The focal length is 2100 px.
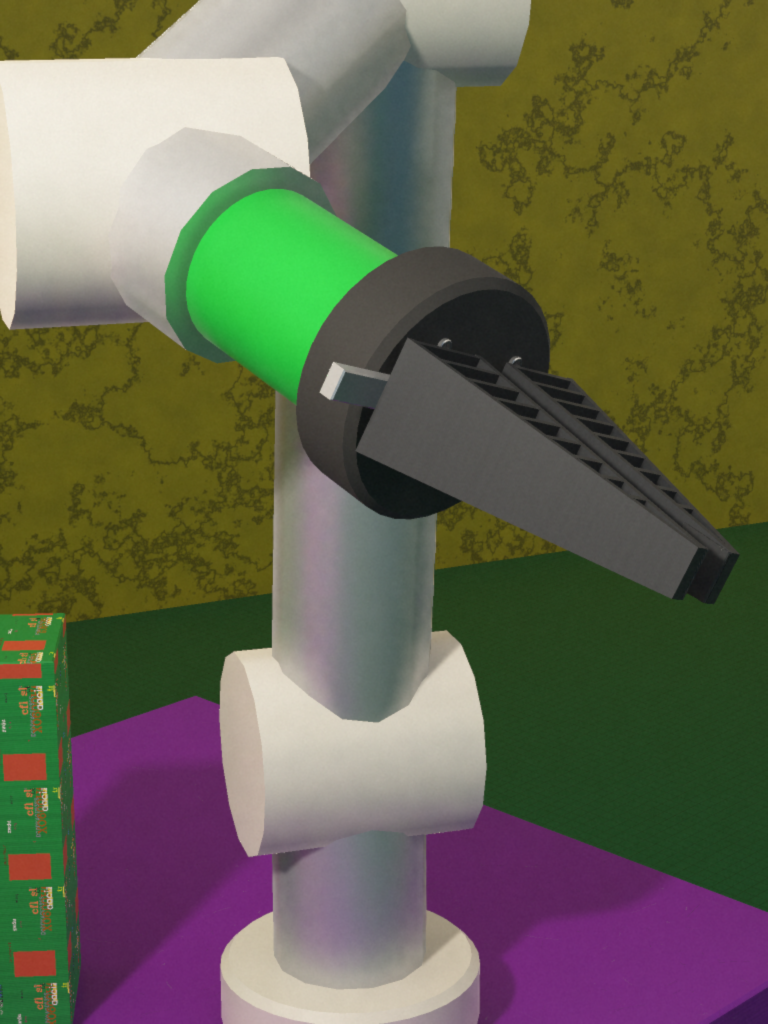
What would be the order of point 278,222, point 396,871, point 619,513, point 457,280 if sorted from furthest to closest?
point 396,871
point 278,222
point 457,280
point 619,513

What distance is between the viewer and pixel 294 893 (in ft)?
3.195

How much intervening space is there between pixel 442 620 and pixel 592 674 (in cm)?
36.1

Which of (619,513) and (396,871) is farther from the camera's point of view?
(396,871)

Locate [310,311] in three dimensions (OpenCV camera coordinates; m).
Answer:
(-0.023, -0.063, 0.657)

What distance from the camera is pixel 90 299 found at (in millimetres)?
735

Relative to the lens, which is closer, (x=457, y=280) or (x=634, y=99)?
(x=457, y=280)

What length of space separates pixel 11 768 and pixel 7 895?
6.4 centimetres

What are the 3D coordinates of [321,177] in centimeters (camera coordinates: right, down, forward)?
(-2.5, -13.5, 84.5)

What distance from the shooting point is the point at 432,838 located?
121.7cm

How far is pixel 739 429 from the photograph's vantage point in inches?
164.94

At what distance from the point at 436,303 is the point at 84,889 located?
24.45 inches

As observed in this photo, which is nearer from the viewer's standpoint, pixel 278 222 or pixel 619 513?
pixel 619 513

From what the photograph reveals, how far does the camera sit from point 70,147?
710 millimetres

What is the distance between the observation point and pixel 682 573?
575mm

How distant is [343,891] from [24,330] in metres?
2.655

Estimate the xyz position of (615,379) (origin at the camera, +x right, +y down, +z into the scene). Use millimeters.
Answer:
(445, -255, 4034)

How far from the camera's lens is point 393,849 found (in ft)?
3.161

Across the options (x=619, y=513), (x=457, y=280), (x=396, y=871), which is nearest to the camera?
(x=619, y=513)

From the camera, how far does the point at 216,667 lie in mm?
3453

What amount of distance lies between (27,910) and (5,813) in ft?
0.165

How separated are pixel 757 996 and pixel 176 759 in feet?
1.426

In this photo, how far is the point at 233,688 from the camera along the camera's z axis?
97.2 cm
